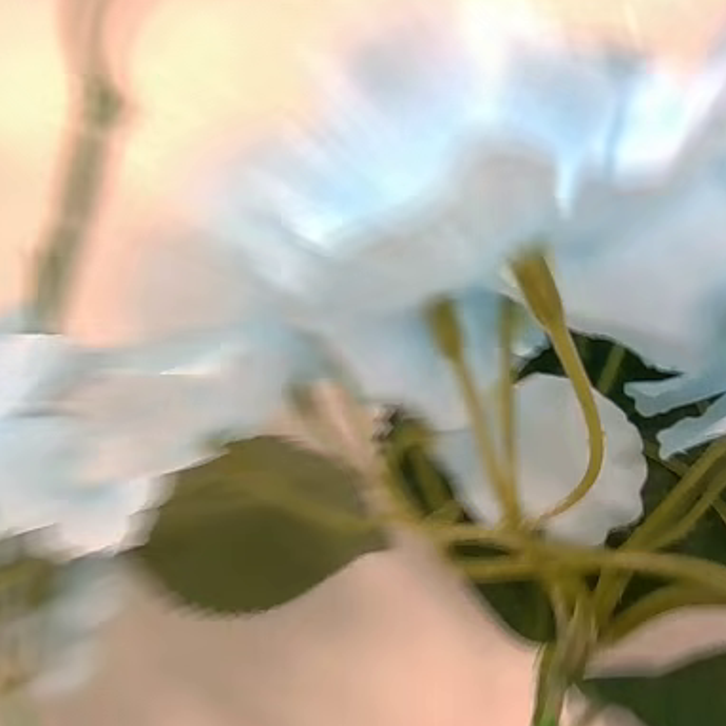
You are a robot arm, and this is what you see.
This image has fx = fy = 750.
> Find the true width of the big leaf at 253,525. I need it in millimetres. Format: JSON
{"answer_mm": 45}
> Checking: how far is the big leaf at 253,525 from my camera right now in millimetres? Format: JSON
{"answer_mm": 209}
